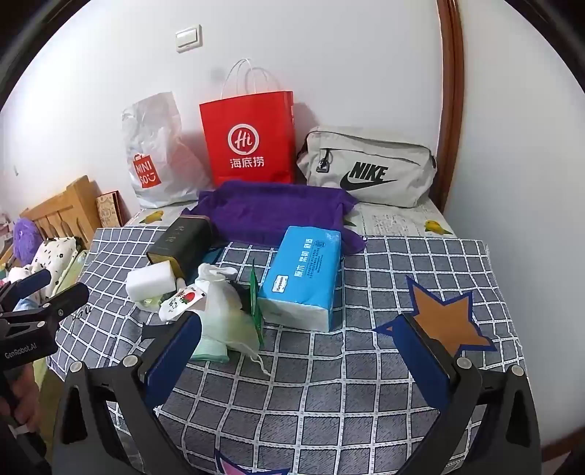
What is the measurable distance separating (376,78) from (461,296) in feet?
2.008

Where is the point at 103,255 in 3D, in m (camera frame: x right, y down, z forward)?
(-0.495, 0.017, 0.417)

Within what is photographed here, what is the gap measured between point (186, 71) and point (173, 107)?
0.615 ft

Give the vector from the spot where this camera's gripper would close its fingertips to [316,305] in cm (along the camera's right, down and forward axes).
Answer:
(2.1, 2.8, 12.4)

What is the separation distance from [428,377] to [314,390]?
18.0cm

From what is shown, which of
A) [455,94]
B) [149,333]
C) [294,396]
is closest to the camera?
[294,396]

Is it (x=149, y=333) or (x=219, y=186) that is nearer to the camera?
(x=149, y=333)

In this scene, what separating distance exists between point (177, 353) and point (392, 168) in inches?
22.09

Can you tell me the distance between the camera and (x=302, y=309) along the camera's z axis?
10.18 inches

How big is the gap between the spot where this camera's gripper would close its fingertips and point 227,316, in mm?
148

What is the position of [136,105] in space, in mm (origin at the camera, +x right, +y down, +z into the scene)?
(-392, -351, 361)

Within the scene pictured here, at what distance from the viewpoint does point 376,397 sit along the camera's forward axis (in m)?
0.197

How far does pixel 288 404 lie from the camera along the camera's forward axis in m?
0.201

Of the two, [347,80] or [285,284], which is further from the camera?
[347,80]

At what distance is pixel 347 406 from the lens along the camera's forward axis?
19.1 cm

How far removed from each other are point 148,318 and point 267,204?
377mm

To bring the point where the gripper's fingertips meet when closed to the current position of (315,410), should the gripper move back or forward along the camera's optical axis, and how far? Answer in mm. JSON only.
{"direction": "forward", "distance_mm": 59}

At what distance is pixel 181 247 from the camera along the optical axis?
1.114 feet

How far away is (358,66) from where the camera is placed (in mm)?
473

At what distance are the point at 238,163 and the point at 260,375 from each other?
1.690 ft

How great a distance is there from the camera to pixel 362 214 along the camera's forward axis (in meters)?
0.504

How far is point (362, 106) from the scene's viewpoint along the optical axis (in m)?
0.552

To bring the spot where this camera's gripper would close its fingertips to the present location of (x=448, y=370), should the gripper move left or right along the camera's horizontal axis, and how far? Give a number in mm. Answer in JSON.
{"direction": "right", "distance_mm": 51}

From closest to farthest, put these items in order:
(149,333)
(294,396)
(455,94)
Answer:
(294,396)
(149,333)
(455,94)

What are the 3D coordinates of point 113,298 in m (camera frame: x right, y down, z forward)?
(-0.354, 0.095, 0.318)

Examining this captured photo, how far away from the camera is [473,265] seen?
0.345 m

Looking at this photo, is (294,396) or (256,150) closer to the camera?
(294,396)
